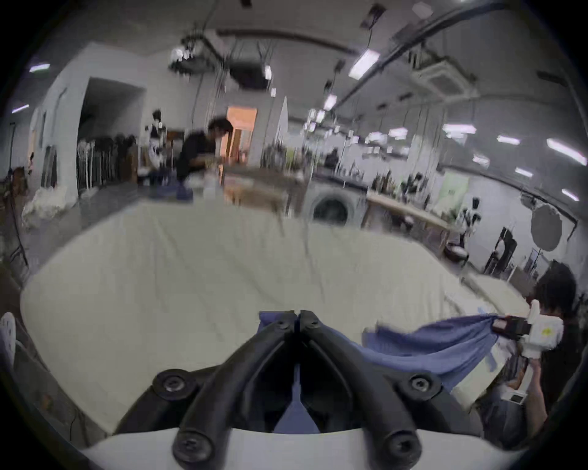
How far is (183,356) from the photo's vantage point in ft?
0.805

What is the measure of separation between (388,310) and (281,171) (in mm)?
1565

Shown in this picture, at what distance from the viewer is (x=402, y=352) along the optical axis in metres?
0.348

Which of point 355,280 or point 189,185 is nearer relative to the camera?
point 355,280

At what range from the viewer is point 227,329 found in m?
0.336

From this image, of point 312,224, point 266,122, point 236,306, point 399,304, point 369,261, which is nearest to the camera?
point 236,306

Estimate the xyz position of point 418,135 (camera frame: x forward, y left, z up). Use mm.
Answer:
(4983, -4868, 3959)

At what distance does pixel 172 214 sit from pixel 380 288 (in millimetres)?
966

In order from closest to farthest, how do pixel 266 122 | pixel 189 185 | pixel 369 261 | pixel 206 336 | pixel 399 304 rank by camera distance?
1. pixel 206 336
2. pixel 399 304
3. pixel 369 261
4. pixel 189 185
5. pixel 266 122

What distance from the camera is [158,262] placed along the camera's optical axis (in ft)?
1.420

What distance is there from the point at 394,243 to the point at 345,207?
2.282 ft

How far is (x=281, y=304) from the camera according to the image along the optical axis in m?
0.444

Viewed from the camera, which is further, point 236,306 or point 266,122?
point 266,122

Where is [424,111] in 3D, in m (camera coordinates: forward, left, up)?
(4.489, -5.166, 4.941)

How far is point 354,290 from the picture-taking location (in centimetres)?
56.2

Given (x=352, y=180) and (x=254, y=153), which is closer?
(x=352, y=180)

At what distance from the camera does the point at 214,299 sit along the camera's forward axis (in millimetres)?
397

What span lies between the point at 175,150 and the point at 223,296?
5.677 m

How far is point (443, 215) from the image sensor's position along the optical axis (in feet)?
12.573

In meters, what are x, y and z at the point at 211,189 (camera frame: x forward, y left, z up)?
(1.523, 0.800, 0.443)

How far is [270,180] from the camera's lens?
1.638 m

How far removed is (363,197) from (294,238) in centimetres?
112.3

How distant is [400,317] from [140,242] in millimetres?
948
